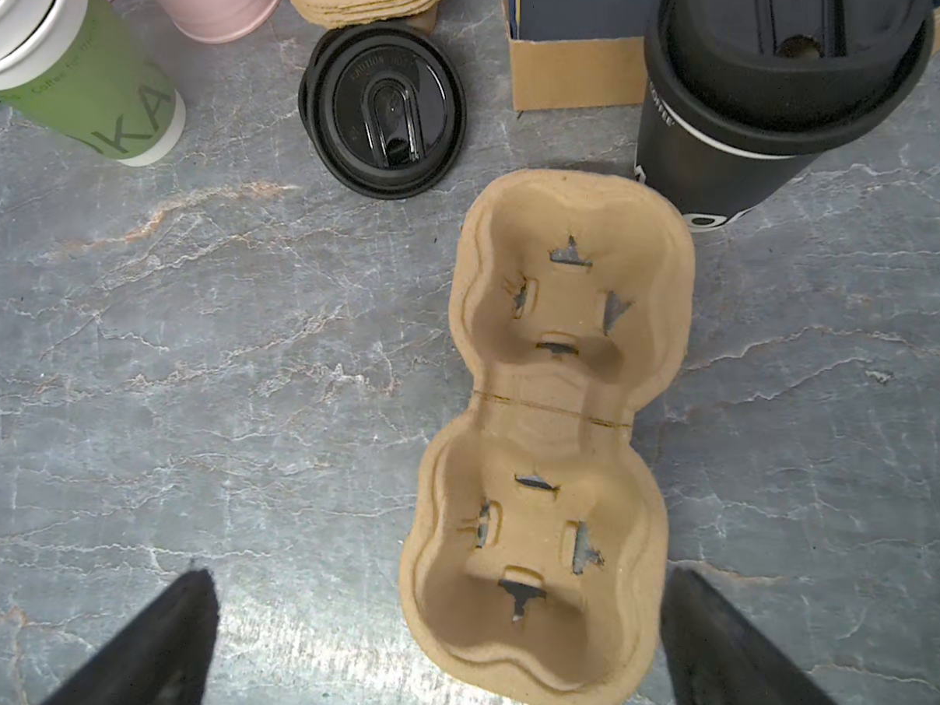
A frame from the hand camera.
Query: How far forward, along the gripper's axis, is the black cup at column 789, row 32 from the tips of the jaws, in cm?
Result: about 13.0 cm
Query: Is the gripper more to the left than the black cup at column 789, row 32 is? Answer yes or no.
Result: yes
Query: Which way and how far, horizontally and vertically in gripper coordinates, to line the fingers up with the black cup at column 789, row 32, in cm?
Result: right: 11.6 cm, then up: 8.6 cm
